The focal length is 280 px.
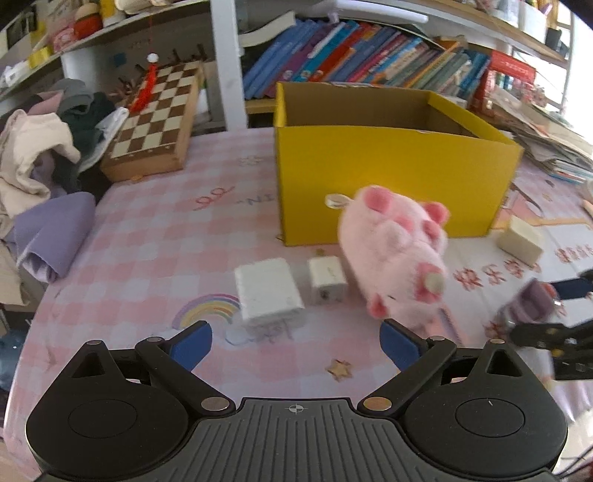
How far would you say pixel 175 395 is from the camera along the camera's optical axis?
0.210 feet

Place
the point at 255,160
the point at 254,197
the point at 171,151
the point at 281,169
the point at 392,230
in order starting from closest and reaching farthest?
the point at 392,230
the point at 281,169
the point at 254,197
the point at 171,151
the point at 255,160

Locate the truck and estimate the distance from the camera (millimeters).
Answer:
(529, 305), 161 millimeters

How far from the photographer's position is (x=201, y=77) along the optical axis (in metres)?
0.462

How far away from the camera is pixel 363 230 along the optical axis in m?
0.193

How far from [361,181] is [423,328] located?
12.8cm

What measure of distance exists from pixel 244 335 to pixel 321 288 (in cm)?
6.8

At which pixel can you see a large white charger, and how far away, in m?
(267, 293), 0.199 m

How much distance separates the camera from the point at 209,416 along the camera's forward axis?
2.19 inches

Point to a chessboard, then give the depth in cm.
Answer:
[156,121], 38.1 cm

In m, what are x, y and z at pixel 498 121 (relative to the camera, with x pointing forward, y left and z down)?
(0.540, -0.549, -0.366)

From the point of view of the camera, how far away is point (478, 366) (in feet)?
0.222

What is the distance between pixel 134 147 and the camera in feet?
1.193

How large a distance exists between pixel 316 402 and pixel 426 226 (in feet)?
0.545

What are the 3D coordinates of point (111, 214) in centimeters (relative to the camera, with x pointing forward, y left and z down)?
(32.5, 26.5, -5.9)

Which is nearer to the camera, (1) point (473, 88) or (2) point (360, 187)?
(2) point (360, 187)

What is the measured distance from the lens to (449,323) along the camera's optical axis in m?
0.185

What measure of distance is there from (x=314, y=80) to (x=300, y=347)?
22.20 inches

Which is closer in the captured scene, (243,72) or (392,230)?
(392,230)

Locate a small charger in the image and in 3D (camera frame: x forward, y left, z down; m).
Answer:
(328, 284), at (0.205, -0.023, 0.021)

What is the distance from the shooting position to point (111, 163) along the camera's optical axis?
0.356 metres
